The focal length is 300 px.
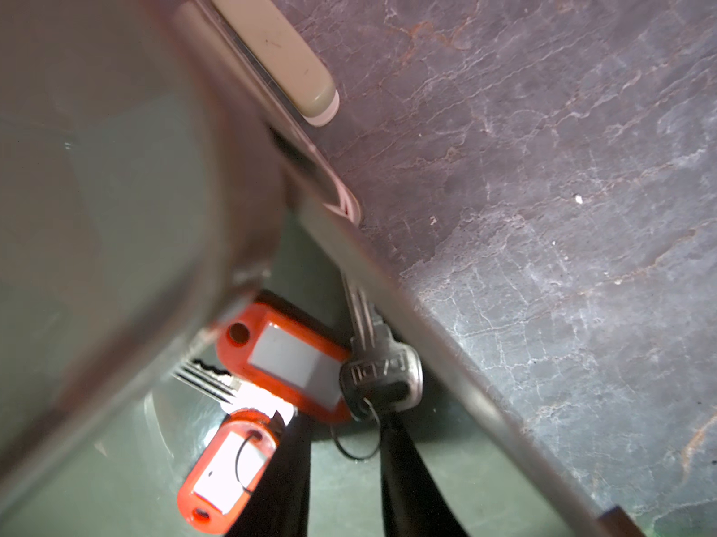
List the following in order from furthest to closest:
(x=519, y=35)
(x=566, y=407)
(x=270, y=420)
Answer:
1. (x=566, y=407)
2. (x=519, y=35)
3. (x=270, y=420)

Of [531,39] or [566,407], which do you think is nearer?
[531,39]

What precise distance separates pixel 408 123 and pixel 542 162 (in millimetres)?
100

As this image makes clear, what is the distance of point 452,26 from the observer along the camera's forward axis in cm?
21.2

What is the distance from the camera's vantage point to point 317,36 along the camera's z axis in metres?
0.216

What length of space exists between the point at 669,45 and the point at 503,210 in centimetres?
14.1

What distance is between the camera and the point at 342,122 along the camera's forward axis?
22.5cm

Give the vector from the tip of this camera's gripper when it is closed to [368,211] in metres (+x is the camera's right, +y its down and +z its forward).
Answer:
(0.012, -0.090, 0.138)

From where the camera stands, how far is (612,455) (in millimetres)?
257

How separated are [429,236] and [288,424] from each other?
17.5 cm

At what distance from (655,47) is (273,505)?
0.320m

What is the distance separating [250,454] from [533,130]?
250mm

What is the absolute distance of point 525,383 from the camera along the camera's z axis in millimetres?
251

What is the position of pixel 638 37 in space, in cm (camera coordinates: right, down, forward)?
(18.6, -14.4, 21.0)

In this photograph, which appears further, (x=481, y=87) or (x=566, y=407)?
(x=566, y=407)

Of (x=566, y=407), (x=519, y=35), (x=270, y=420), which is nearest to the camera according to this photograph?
(x=270, y=420)

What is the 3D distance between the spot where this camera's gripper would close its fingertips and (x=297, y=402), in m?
0.017

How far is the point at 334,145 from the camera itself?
227 millimetres

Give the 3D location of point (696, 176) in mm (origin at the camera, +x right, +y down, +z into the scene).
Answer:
(233, -60, 223)

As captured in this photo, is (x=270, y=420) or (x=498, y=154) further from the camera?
(x=498, y=154)

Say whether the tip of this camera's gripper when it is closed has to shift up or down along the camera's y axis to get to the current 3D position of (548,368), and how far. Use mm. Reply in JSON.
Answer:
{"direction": "down", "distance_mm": 24}

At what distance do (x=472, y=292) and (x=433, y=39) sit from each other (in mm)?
174

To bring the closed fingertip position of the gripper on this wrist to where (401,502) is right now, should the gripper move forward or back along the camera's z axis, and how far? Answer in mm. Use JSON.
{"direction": "back", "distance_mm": 27}

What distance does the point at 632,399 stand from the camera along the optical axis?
0.817ft

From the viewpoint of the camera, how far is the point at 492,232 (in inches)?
9.18

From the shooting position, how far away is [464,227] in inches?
9.19

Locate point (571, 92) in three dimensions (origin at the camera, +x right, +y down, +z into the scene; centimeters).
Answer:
(14.7, -11.4, 21.7)
